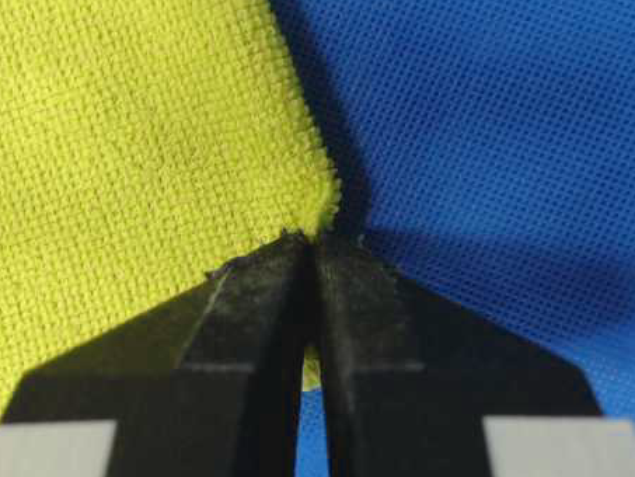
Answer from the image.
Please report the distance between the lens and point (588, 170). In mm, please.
161 mm
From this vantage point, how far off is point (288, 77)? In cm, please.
17.3 cm
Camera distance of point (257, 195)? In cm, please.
17.3 cm
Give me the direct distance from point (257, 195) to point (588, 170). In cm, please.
6.1 cm
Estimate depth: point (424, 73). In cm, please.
16.3 cm
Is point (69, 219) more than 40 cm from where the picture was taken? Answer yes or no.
No
